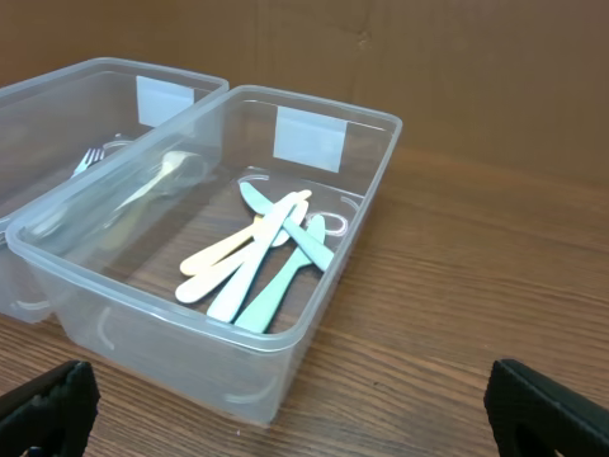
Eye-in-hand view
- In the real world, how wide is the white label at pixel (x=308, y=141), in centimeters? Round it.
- About 8cm.
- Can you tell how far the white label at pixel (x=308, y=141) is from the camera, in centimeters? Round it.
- About 47cm.
